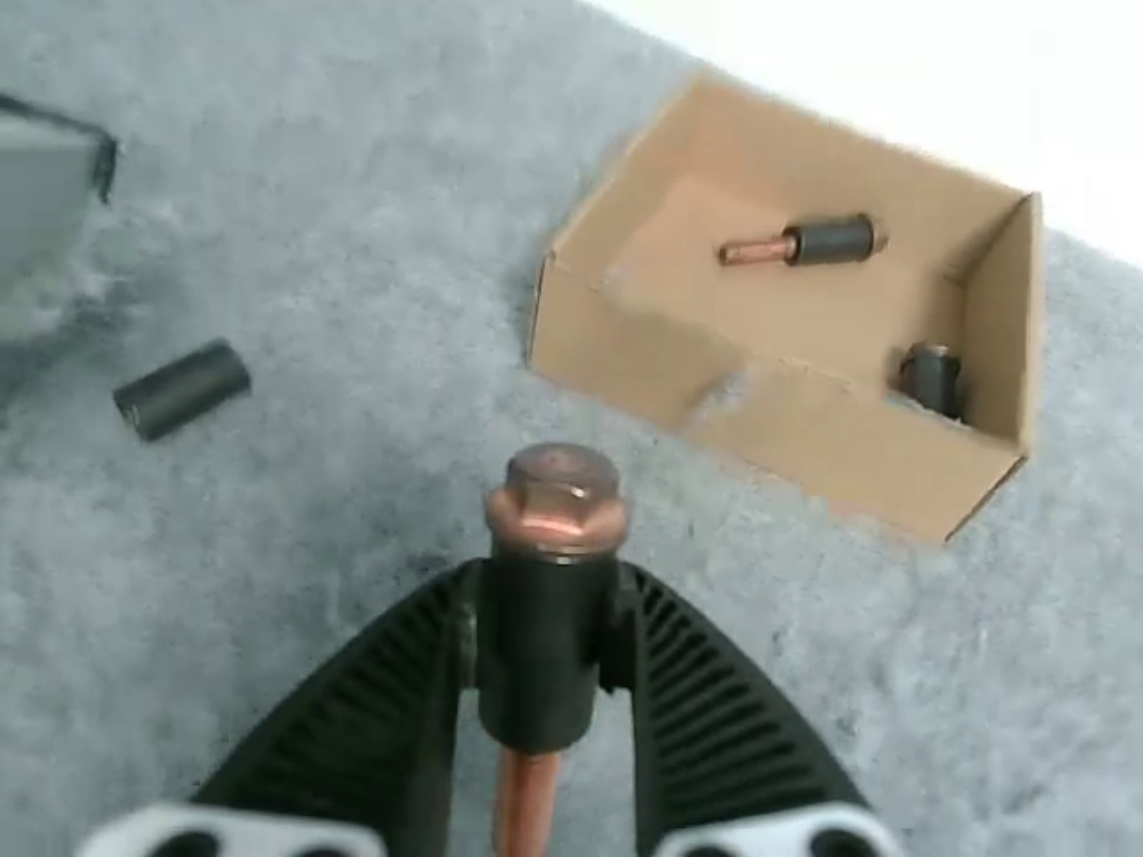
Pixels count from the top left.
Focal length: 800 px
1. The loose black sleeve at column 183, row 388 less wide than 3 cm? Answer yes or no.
yes
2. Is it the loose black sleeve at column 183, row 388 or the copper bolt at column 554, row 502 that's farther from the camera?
the loose black sleeve
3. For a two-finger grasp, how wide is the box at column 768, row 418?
14.9 cm
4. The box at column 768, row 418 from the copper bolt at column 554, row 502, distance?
15.3 cm
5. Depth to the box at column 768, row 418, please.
24.8 cm
